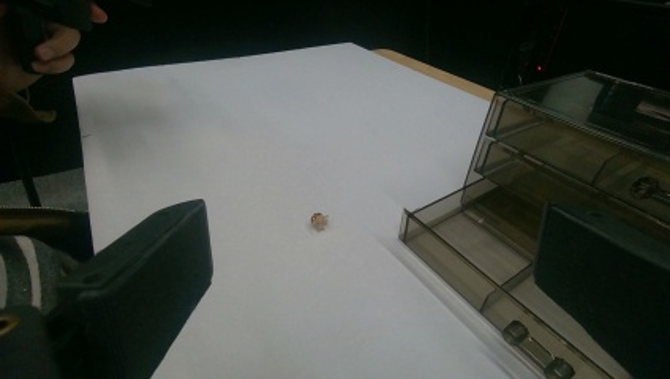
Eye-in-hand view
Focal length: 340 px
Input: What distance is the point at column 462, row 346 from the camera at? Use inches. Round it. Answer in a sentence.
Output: The distance from the camera to the point at column 462, row 346 is 8 inches.
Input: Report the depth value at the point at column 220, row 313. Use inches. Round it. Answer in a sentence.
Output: Measured from the camera, the point at column 220, row 313 is 8 inches away.
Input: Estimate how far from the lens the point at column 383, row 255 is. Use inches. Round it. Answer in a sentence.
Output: In this image, the depth of the point at column 383, row 255 is roughly 10 inches.
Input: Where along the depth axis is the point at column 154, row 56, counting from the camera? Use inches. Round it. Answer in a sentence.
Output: From the viewpoint of this photo, the point at column 154, row 56 is 45 inches away.
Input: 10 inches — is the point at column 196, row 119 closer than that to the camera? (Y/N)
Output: N.
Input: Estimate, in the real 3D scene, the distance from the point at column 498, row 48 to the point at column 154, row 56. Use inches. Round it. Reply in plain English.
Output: Straight-line distance, the point at column 498, row 48 to the point at column 154, row 56: 62 inches.
